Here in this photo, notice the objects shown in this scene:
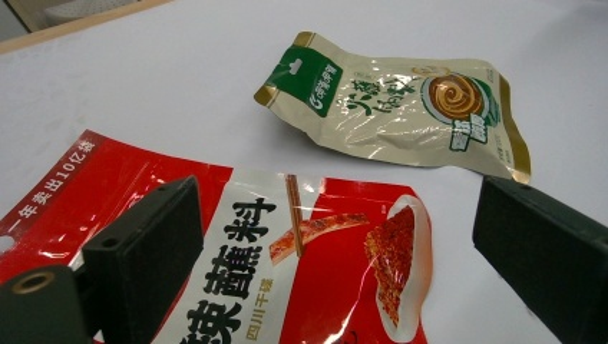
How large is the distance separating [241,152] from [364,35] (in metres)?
0.183

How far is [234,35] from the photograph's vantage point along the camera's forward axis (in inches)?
12.43

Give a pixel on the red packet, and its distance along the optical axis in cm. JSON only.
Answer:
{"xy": [301, 287], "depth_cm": 13.7}

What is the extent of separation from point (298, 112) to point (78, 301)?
6.56 inches

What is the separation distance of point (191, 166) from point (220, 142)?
32mm

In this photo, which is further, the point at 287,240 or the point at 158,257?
the point at 287,240

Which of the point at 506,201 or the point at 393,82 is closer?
the point at 506,201

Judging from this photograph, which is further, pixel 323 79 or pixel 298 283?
pixel 323 79

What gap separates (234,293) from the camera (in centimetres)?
14.3

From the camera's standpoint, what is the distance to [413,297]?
5.63 inches

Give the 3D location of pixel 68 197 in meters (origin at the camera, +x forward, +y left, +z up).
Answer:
(0.175, 0.134, -0.015)

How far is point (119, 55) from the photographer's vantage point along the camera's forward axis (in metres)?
0.303

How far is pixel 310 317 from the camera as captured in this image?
5.06 inches

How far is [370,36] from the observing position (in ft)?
0.992

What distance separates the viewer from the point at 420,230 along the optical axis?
158 mm

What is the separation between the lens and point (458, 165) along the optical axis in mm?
196

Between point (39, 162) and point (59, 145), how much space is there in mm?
17

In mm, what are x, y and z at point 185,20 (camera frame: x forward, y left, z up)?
(341, 129, 167)
